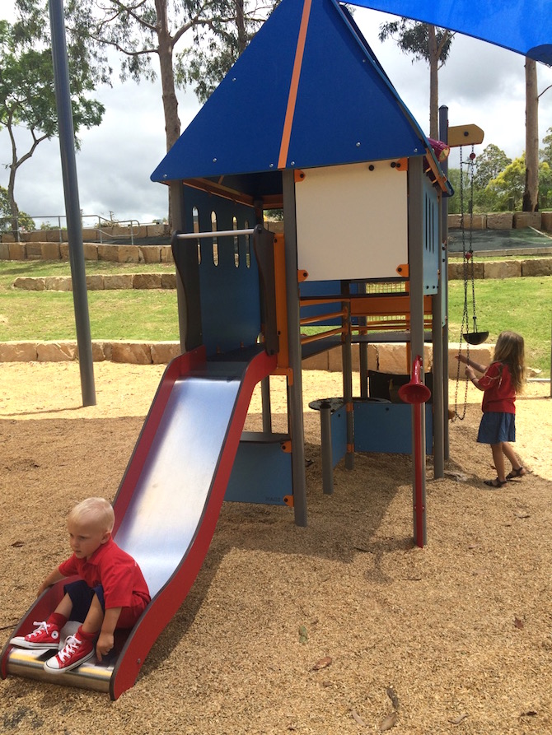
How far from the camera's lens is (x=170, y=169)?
152 inches

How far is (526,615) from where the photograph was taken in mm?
2832

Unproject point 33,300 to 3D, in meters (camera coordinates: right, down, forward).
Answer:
(-5.59, -1.54, 14.30)

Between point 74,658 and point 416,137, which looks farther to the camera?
point 416,137

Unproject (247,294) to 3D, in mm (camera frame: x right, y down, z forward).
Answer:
(-218, -561, 4758)

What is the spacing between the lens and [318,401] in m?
5.20

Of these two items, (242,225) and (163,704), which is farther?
(242,225)

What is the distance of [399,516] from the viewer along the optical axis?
407 centimetres

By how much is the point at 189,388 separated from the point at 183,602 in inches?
46.4

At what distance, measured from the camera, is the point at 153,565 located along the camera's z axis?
286 centimetres

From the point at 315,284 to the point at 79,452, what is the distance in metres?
2.66

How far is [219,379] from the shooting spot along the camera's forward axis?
3.60 metres

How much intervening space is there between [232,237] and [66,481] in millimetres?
2333

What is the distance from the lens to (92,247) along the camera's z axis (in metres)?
19.4

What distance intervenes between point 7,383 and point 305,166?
21.9 feet

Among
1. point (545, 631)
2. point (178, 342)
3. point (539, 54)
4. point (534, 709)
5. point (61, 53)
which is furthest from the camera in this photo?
point (178, 342)

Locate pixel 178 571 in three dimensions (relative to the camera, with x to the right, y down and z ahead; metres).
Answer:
(-0.42, 0.88, 2.68)

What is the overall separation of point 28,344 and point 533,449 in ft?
25.9

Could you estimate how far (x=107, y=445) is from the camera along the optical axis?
19.4ft

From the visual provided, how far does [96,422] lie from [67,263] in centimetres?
1408

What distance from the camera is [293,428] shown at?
3822mm

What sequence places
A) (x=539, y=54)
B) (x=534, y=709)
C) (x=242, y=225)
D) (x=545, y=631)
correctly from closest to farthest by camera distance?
(x=534, y=709)
(x=545, y=631)
(x=539, y=54)
(x=242, y=225)

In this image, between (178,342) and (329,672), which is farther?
(178,342)
